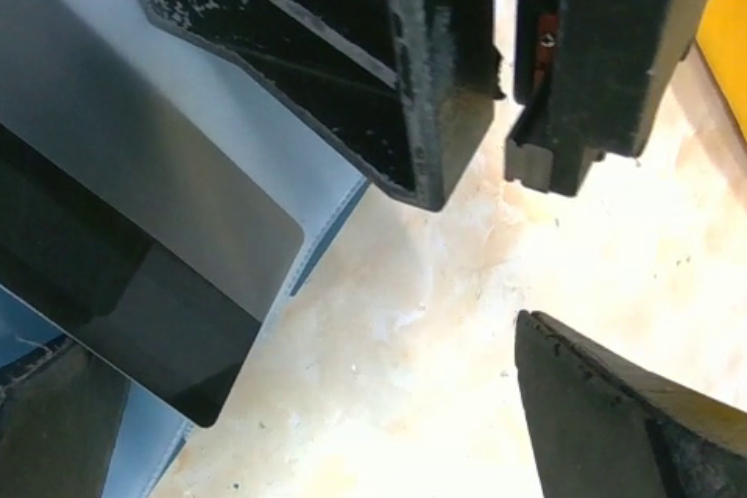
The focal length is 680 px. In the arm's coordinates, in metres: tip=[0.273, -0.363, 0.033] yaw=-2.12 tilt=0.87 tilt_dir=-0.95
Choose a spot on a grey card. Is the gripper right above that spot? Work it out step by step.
Grey card: at (67, 242)
Spot straight below the gripper: (275, 309)
Error right in the image ≈ -0.052 m
Error up in the image ≈ 0.022 m
Image right, in the arm's axes = (cos(yaw), sin(yaw)) = (cos(-2.12), sin(-2.12)) = (-0.522, -0.853)
Image up, in the arm's axes = (-sin(yaw), cos(yaw)) = (0.853, -0.522)
Move = error right · image right + error up · image up = -0.052 · (-0.522, -0.853) + 0.022 · (0.853, -0.522) = (0.046, 0.033) m
Goal = tip + move = (0.273, -0.363) + (0.046, 0.033) = (0.319, -0.330) m
Length of the move = √(0.046² + 0.033²) = 0.057 m
Lined up (within 0.02 m)? 0.057 ≥ 0.02, so no
